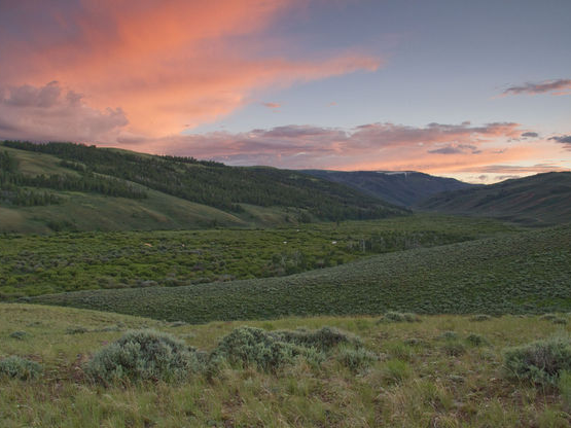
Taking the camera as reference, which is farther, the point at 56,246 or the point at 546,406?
the point at 56,246

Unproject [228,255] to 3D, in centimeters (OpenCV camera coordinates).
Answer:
(-1314, 973, 7011)

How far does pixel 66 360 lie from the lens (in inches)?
326

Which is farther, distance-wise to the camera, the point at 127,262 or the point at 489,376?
the point at 127,262

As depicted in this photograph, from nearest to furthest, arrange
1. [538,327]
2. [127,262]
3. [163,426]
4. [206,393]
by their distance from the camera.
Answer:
[163,426], [206,393], [538,327], [127,262]

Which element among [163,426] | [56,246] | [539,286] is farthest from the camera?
[56,246]

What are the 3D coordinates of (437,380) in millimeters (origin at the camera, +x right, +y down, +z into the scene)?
(2995, 3296, 6191)

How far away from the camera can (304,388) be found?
5868mm

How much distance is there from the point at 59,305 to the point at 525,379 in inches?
1406

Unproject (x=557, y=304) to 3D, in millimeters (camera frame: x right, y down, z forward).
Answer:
(16525, 5534, 19436)

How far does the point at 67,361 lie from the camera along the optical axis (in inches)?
322

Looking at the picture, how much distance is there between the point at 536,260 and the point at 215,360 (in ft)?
101

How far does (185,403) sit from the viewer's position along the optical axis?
5.43m

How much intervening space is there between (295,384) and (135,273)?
52.6 metres

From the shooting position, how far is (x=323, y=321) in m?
14.9

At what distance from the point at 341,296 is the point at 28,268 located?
5352 centimetres

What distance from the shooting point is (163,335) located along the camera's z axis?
328 inches

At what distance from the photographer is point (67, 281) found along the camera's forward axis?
44397mm

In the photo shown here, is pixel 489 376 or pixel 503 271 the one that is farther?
pixel 503 271

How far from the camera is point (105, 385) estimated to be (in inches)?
258

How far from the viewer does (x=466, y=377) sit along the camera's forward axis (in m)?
6.38

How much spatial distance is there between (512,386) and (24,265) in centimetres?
6697

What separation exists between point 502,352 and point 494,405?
2337mm
